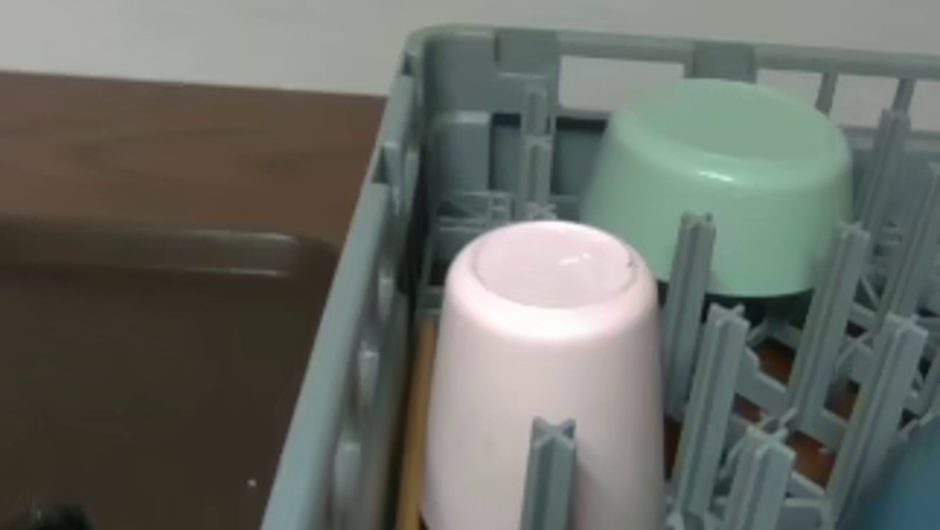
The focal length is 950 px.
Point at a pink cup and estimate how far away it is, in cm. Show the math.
Location: (545, 359)
Endpoints: (432, 401), (659, 401)
Size in the image = 659 − 432 = 227 px
Physical size ≈ 6.2 cm
Depth = focal length × physical size / size in the image = 950 × 6.2 / 227 = 25.9 cm
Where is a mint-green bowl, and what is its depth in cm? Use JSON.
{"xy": [720, 149], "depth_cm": 36.1}
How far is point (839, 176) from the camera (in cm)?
36.3
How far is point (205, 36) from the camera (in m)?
0.60
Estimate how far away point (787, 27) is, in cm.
60.2
